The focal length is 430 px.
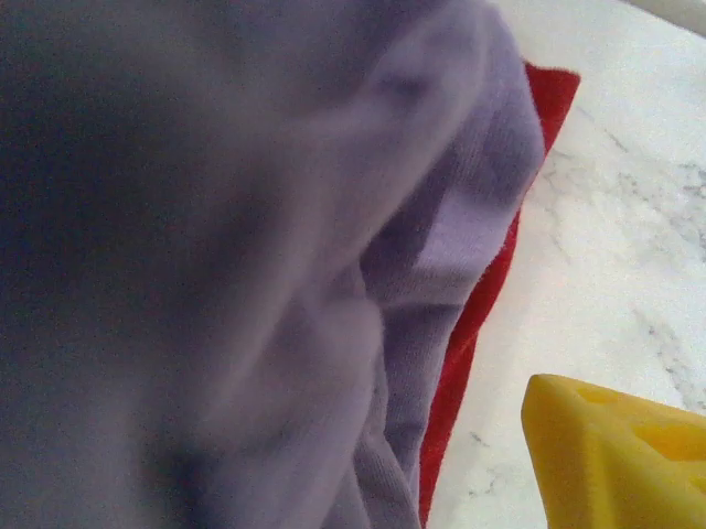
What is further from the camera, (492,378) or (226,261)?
(492,378)

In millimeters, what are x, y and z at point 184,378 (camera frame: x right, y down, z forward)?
(-37, 26, 96)

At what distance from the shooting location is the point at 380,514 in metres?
0.105

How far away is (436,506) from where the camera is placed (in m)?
0.128

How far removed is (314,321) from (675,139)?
0.150 meters

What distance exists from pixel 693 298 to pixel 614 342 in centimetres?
3.8

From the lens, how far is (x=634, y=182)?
0.497 ft

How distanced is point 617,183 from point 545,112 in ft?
0.158

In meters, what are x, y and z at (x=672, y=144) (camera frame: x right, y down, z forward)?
(0.117, -0.043, 0.156)

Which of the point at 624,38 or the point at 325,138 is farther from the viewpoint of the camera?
the point at 624,38

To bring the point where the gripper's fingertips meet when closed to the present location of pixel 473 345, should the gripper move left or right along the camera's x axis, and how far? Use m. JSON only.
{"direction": "right", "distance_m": 0.034}

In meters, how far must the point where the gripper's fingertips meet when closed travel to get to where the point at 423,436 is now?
0.030

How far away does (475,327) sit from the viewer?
11.9 cm

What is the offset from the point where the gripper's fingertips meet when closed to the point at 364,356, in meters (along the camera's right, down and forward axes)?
(0.002, -0.007, 0.011)

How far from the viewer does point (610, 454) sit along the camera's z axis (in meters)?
0.065

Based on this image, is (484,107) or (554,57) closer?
(484,107)

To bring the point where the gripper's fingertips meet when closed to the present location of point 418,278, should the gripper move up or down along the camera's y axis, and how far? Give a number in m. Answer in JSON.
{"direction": "up", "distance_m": 0.026}

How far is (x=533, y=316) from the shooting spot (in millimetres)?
139

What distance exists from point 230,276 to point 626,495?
85 millimetres

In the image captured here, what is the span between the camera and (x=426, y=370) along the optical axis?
11.2 centimetres

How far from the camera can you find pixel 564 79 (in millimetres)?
122

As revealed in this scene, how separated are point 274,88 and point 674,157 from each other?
14.5cm

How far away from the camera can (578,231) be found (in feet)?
0.476

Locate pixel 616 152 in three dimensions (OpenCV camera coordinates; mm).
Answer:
(93, -39, 150)

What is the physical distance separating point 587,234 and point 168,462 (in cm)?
14.1
